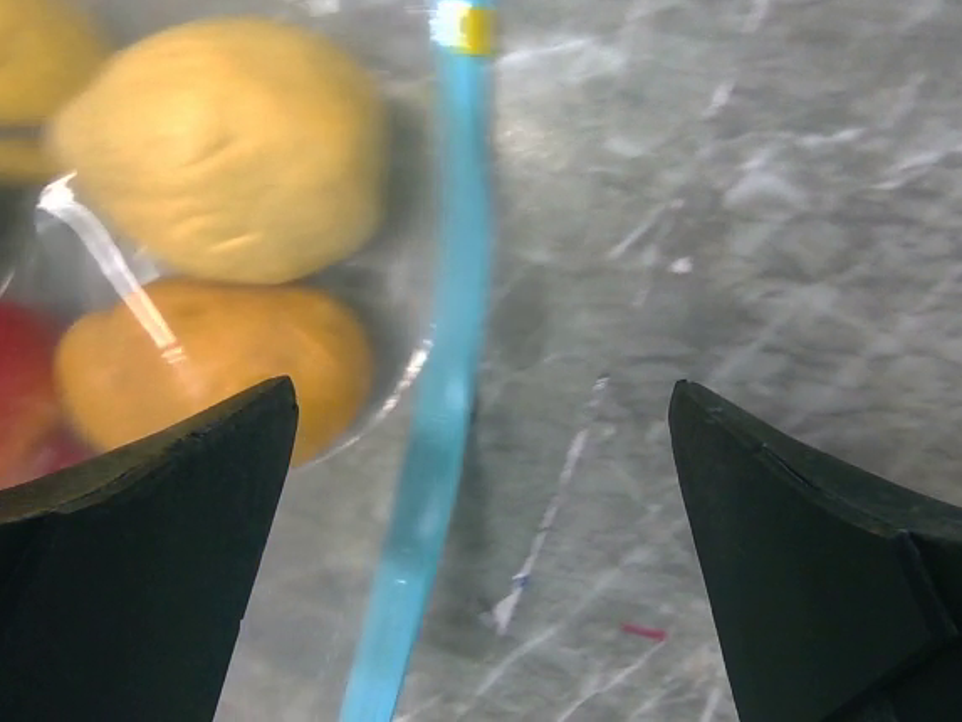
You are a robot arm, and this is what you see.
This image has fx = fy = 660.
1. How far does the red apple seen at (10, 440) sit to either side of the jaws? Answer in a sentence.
Seen from the wrist camera, the red apple seen at (10, 440) is offset from the fingertips by 147 mm to the left.
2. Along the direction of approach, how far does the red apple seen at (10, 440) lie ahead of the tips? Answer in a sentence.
Along where the gripper points, the separation between its tips and the red apple seen at (10, 440) is 17 mm.
